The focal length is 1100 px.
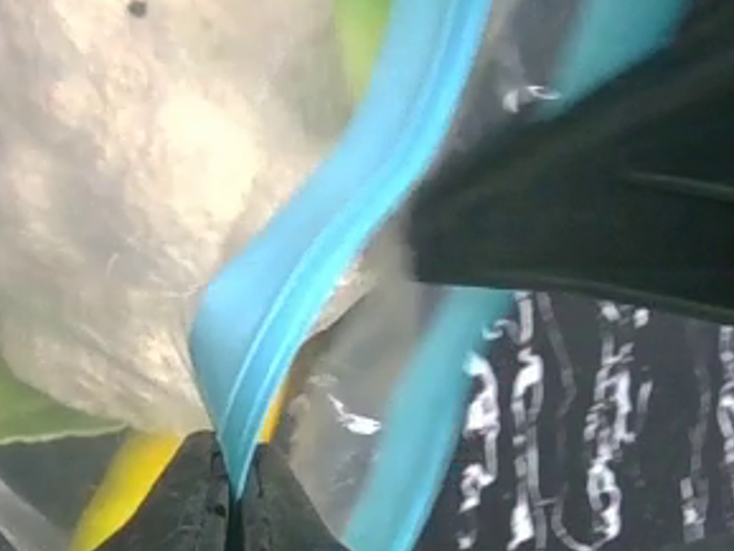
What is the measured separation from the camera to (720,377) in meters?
0.718

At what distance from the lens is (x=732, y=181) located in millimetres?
181

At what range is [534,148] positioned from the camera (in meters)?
0.179

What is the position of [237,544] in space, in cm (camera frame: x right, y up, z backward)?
(-1.4, -2.9, -11.7)

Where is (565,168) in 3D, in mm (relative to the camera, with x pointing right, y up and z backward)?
(31, 17, -180)

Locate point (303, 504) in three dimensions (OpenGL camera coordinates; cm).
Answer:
(-0.7, -2.4, -11.6)

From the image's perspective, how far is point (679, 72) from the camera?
172 mm

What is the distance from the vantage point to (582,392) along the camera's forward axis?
0.602 m

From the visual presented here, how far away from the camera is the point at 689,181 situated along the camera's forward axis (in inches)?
7.14

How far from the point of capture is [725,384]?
721 mm

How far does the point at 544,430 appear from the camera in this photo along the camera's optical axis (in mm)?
571

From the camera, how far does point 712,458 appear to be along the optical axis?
2.295 ft
